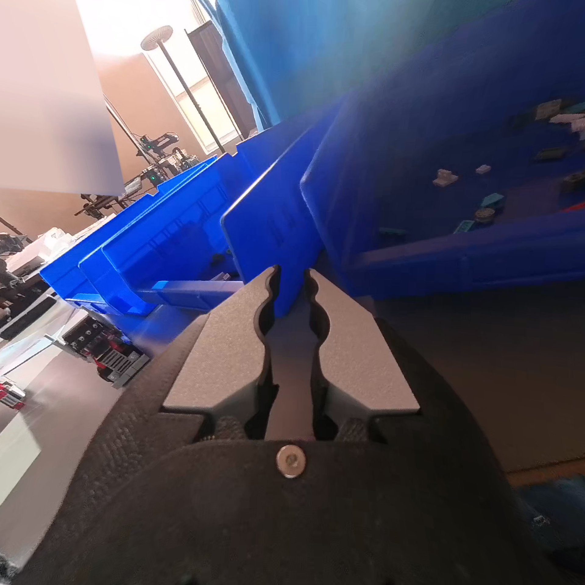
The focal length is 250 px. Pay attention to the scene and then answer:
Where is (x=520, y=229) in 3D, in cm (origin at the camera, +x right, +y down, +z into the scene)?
(10.3, -2.8, 11.1)

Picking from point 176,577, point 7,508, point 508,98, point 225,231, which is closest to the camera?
point 176,577

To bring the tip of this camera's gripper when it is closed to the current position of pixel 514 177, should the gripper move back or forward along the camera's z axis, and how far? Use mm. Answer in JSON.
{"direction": "forward", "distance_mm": 56}

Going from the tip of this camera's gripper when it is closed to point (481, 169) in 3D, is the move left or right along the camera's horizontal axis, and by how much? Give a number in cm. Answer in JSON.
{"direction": "right", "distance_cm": 17.8}

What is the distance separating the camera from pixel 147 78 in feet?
9.833

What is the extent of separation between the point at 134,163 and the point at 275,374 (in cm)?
392.3

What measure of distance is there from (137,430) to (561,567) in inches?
5.59

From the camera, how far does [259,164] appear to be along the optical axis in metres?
0.421

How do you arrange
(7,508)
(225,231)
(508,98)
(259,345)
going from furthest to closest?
(508,98) → (7,508) → (225,231) → (259,345)

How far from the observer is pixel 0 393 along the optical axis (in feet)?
0.997

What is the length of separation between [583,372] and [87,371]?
0.438m

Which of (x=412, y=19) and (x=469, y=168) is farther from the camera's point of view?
(x=412, y=19)

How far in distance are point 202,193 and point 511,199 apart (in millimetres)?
356

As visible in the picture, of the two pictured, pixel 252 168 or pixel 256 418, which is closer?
pixel 256 418

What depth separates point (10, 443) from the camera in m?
0.271

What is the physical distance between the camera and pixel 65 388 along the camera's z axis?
0.303 m

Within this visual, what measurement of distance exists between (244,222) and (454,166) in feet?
0.788

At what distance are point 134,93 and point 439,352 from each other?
4.326 m

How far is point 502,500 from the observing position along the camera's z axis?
49 mm

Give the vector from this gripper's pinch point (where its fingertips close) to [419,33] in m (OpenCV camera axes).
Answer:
(0.151, -0.290, 0.136)

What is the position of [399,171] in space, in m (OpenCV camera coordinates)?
(0.133, -0.152, 0.306)

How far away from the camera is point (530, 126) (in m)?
0.248

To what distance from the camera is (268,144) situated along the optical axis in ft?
1.284

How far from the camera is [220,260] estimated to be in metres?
0.361

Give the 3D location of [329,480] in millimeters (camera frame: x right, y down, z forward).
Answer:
(7, 37, 48)

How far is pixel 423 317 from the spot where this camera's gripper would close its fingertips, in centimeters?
9.2
